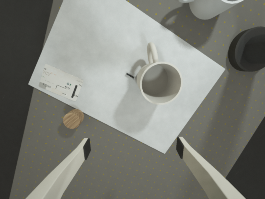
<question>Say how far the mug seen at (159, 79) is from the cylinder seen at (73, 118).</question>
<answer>My estimate is 20.6 cm.</answer>
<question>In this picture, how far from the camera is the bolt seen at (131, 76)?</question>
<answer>29.8 cm.</answer>
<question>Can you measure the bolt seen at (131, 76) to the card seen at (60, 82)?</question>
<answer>About 15.7 cm apart.</answer>
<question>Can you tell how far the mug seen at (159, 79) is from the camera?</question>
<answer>The depth is 30.4 cm.</answer>
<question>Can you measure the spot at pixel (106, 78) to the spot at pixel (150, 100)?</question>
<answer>Best guess: 12.1 cm.</answer>
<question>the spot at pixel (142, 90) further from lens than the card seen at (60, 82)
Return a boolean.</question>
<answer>false</answer>
